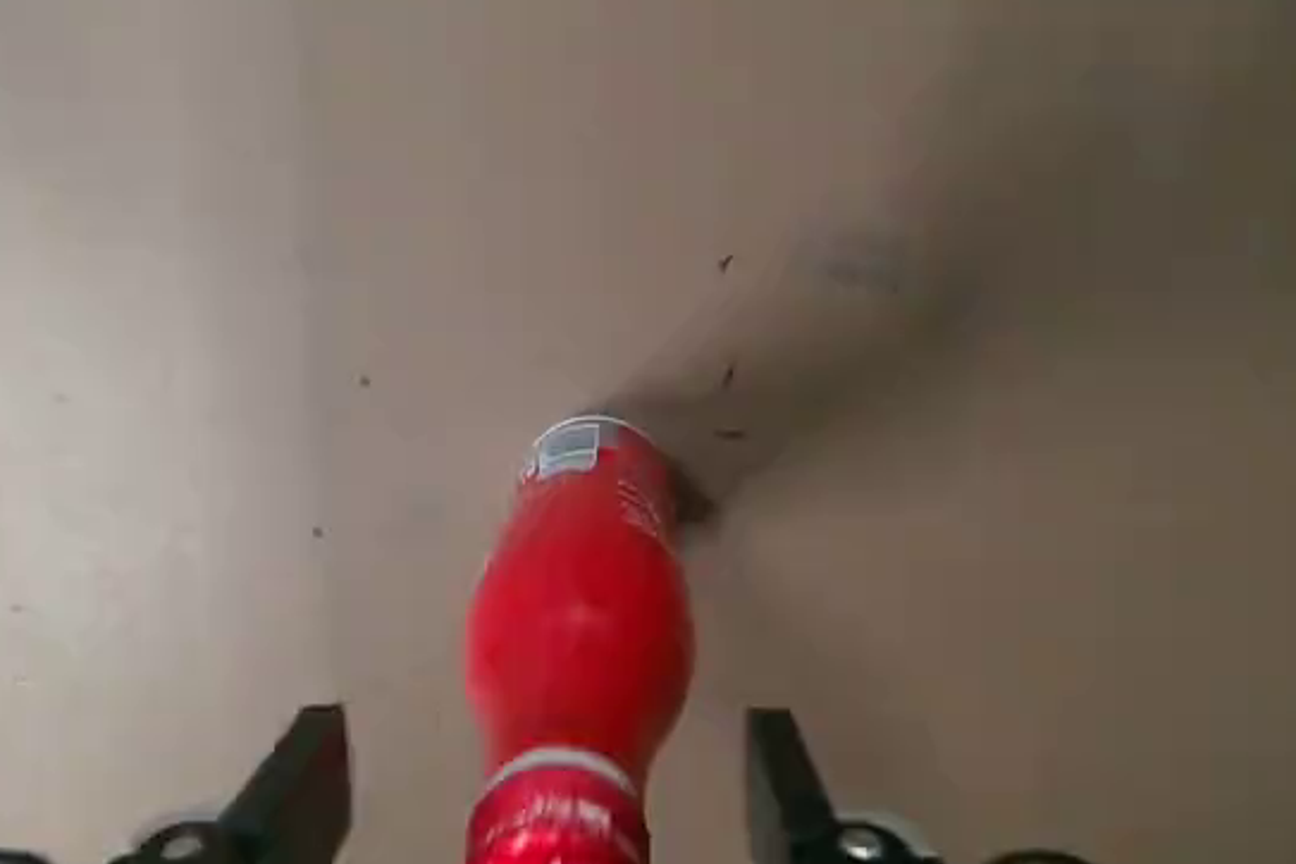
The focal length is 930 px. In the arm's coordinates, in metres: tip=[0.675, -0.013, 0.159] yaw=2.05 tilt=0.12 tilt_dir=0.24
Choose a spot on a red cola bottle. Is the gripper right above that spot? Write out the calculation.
Red cola bottle: at (578, 650)
Where the gripper would land: (551, 735)
Offset right in the picture ≈ 0.004 m
Offset up in the picture ≈ 0.006 m
Picture right, in the arm's axes = (cos(yaw), sin(yaw)) = (cos(2.05), sin(2.05)) = (-0.461, 0.887)
Picture up, in the arm's axes = (-sin(yaw), cos(yaw)) = (-0.887, -0.461)
Move = offset right × picture right + offset up × picture up = 0.004 × (-0.461, 0.887) + 0.006 × (-0.887, -0.461) = (-0.007, 0.001) m
Target = tip + move = (0.675, -0.013) + (-0.007, 0.001) = (0.668, -0.012) m
Distance to move = √((-0.007)² + 0.001²) = 0.007 m
Lined up (within 0.02 m)? 0.007 < 0.02, so yes
